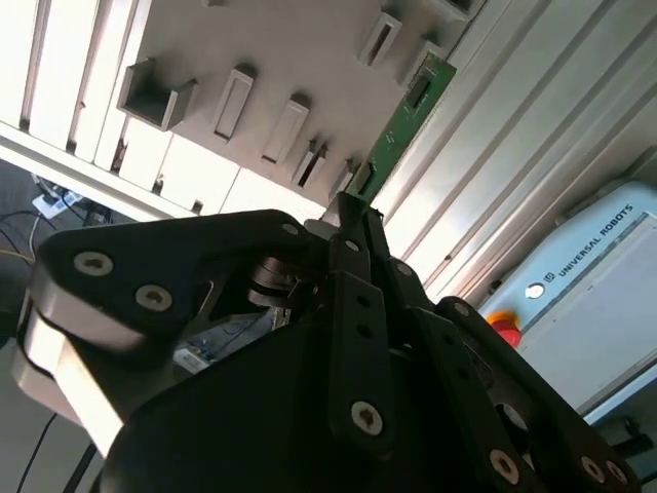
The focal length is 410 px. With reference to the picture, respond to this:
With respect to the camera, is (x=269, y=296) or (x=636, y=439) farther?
(x=636, y=439)

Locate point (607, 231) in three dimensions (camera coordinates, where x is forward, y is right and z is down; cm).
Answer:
(34.2, 23.8, -1.0)

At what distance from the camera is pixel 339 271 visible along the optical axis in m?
0.103

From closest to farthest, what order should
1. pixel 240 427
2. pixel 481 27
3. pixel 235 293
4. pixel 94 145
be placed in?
pixel 240 427, pixel 235 293, pixel 481 27, pixel 94 145

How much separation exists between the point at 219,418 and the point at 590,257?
0.385 metres

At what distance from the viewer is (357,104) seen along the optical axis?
0.325 metres

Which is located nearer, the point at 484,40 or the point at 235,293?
the point at 235,293

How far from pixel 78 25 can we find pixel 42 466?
1.514 meters

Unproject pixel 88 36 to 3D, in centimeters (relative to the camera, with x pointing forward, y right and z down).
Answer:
(31.1, -18.4, -16.0)

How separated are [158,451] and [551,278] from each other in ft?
1.270

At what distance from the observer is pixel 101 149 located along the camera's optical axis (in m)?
0.358

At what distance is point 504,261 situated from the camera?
0.406 metres

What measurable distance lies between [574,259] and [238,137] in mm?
311

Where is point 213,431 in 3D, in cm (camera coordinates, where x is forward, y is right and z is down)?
(6.0, -1.7, 2.8)

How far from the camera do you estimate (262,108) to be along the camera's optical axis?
32.7 centimetres

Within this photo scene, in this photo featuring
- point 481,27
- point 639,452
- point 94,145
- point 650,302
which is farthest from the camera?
point 639,452

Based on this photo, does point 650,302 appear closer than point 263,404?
No

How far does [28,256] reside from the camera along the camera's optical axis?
1425 millimetres

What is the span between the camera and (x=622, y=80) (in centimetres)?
31.4

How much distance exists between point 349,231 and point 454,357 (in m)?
0.056

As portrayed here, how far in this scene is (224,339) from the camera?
5.173ft

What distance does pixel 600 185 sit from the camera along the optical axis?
1.180ft

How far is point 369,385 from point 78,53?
0.364 meters
